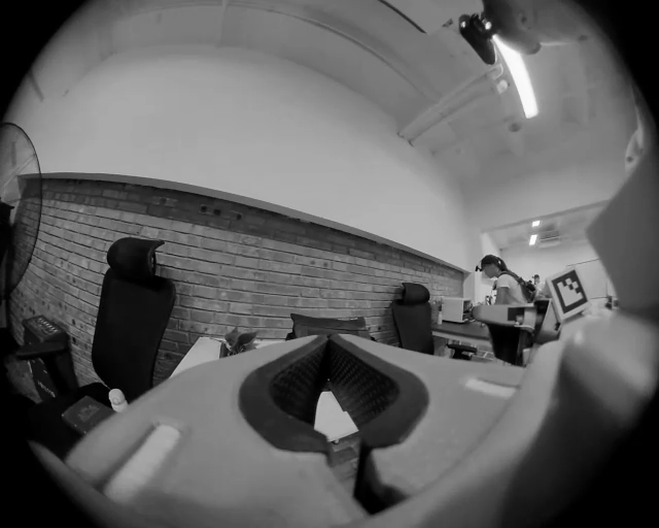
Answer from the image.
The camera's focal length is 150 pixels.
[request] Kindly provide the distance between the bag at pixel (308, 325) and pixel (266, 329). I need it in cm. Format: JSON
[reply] {"result_cm": 33}
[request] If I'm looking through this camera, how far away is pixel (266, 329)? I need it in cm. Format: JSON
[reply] {"result_cm": 72}
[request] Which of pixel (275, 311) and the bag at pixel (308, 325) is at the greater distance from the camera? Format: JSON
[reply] {"result": "pixel (275, 311)"}
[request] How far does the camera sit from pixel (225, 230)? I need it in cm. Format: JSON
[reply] {"result_cm": 68}
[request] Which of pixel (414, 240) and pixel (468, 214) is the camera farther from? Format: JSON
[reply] {"result": "pixel (468, 214)"}
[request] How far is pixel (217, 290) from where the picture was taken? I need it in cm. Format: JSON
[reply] {"result_cm": 64}
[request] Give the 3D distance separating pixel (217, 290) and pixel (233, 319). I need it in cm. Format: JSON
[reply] {"result_cm": 16}
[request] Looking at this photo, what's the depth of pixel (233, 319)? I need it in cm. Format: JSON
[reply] {"result_cm": 66}
